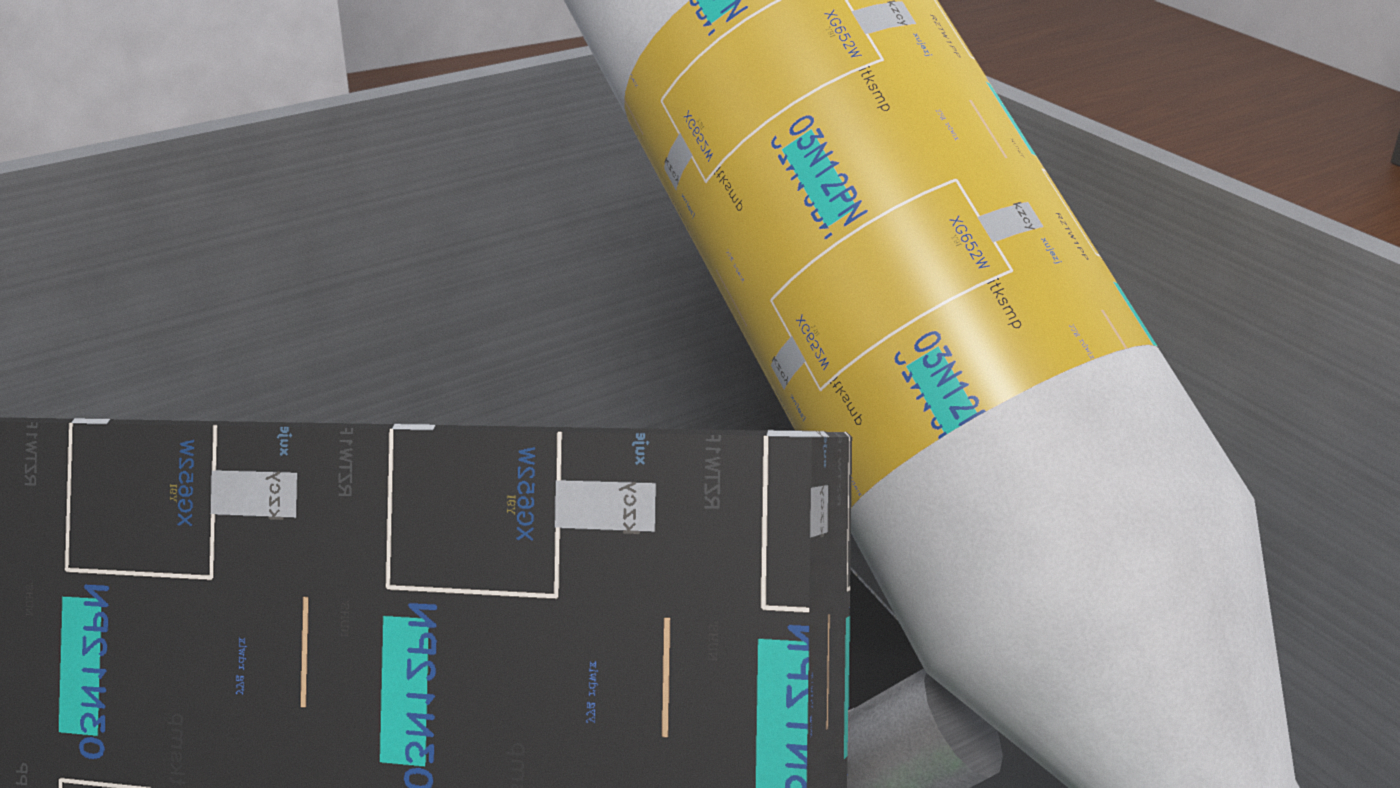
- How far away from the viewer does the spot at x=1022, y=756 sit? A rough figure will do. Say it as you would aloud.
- seventeen inches
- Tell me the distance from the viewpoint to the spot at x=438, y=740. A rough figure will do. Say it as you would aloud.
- nine inches
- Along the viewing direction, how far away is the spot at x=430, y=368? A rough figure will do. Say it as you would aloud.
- eighteen inches
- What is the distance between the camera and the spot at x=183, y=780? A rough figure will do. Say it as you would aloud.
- ten inches
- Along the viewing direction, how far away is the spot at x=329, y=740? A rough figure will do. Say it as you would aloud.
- nine inches
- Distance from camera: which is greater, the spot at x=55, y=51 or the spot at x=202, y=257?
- the spot at x=55, y=51
